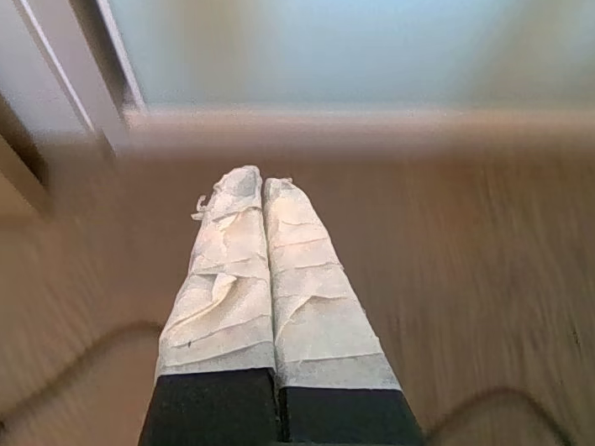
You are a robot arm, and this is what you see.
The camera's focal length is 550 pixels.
In this picture, how far from the camera is the floor at (506, 279)?
About 80.0 cm

Which is nearest the camera out of the surface at (239, 36) and the surface at (476, 269)?
The surface at (239, 36)

How far from the surface at (239, 36) is the surface at (485, 174)?
About 43.2 cm

What is the distance between the camera and the surface at (118, 152)?
About 83.5 cm

Straight-line distance, the surface at (476, 269) to the floor at (506, 279)?
About 3.9 cm

distance from the surface at (571, 65) to the surface at (542, 39)?
About 7.2 cm

is the surface at (571, 65) closer than 200 cm to the camera
True or false?
True

